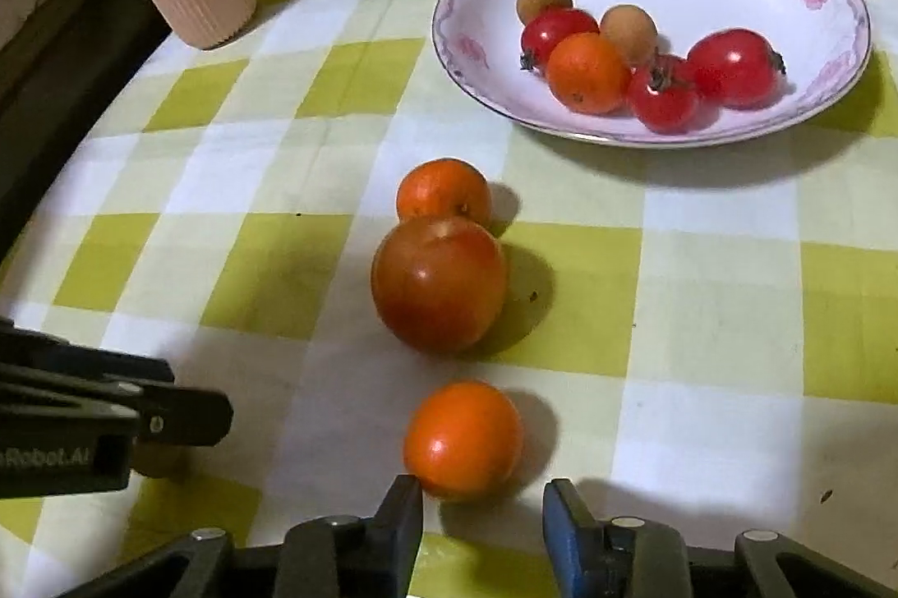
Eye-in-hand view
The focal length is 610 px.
- Give the horizontal direction the cloth located at (854, 330) has to move in to be centred in the image.
- Left.
- If the gripper fingers can only open to 7 centimeters, is the large tomato located at (439, 271) too wide to fit between them? Answer yes or no.
- No.
- is the cloth located at (854, 330) left or right of the large tomato located at (439, 271) in this picture?
- Right.
